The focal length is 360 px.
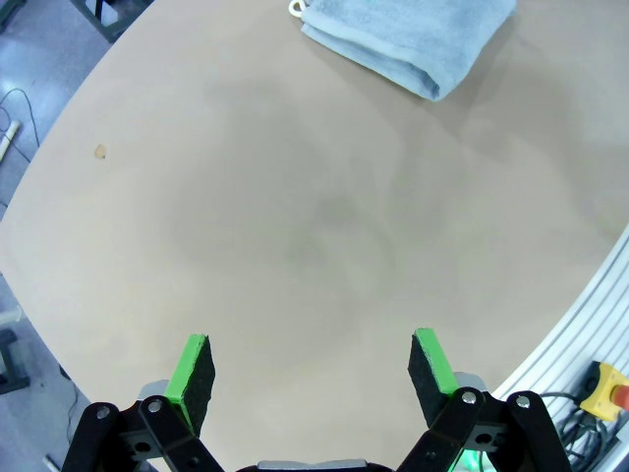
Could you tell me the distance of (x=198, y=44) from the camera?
0.335 meters

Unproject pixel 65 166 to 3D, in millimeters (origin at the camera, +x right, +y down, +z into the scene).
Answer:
(-305, -92, 357)

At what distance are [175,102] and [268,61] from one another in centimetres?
10.8

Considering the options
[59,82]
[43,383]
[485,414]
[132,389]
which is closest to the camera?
[485,414]

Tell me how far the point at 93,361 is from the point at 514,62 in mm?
591

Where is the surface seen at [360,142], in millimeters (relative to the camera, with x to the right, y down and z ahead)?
(43, -93, 323)

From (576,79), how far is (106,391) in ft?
2.197

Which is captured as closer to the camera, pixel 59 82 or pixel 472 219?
pixel 472 219

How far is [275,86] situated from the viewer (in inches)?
12.94

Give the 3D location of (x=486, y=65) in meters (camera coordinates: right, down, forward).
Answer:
(0.179, -0.182, 0.307)

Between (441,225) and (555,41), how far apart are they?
10.58 inches

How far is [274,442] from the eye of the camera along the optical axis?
0.344 meters

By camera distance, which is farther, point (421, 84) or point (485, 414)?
point (421, 84)

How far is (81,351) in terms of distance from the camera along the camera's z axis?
36.4 centimetres

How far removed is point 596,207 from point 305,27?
0.366m

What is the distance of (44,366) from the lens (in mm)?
1358

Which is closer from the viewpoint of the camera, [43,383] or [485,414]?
[485,414]

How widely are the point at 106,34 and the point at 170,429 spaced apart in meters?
1.661

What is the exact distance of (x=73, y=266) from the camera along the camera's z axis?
36.0cm

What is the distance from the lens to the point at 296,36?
0.325 m

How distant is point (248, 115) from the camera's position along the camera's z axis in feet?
1.091

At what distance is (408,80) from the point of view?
31.5 cm

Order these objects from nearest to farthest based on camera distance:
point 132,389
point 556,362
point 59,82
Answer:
point 132,389
point 556,362
point 59,82
